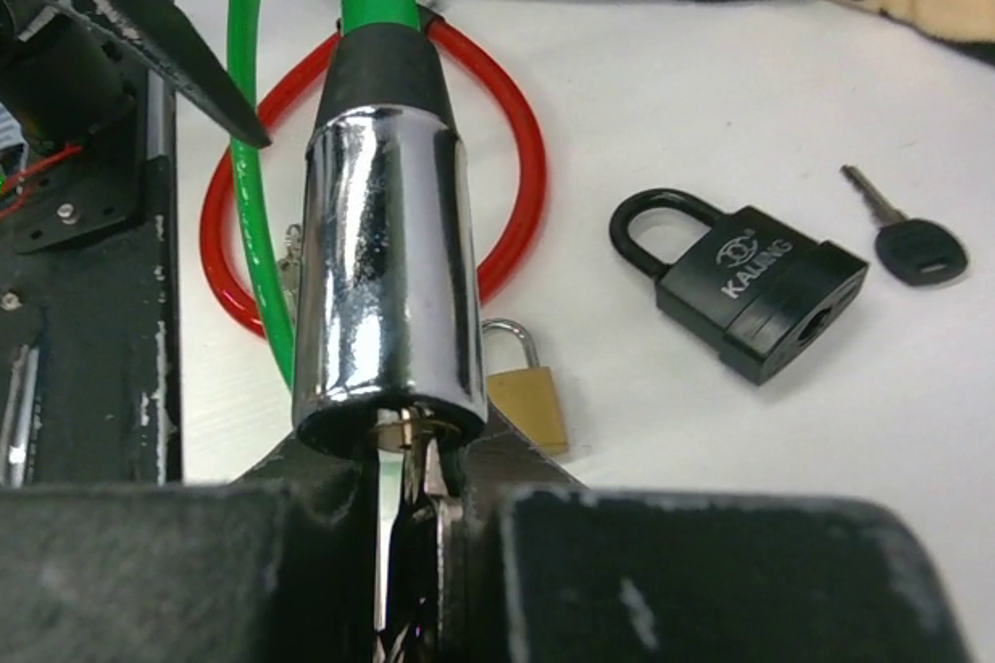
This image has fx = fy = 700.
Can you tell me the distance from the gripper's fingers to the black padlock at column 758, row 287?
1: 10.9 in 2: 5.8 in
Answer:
2
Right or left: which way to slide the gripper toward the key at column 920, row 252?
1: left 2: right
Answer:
2
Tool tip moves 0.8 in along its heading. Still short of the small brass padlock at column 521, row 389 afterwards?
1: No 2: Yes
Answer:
2
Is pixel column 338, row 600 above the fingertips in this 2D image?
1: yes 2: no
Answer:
2
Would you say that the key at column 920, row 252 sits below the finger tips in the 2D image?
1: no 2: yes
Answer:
1
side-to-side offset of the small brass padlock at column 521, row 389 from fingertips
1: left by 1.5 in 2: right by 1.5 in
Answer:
2
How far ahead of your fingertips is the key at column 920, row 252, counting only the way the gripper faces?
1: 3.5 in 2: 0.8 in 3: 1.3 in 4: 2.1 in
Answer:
1
